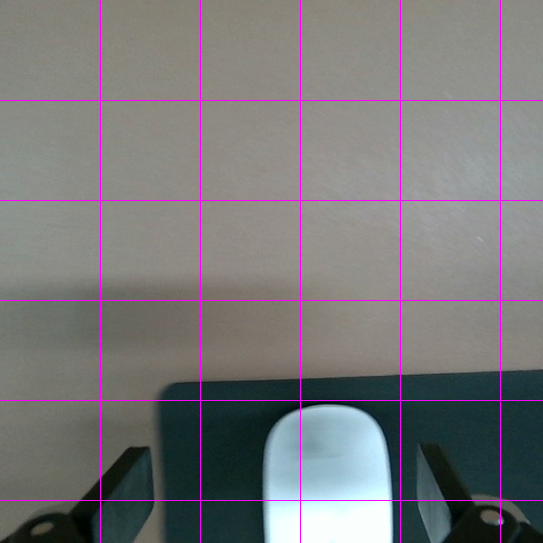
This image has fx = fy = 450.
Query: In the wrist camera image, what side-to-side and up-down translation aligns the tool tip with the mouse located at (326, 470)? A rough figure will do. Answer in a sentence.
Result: Shift 15 mm to the right and 29 mm down.
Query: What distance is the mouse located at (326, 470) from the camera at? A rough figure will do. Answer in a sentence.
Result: The depth is 209 mm.
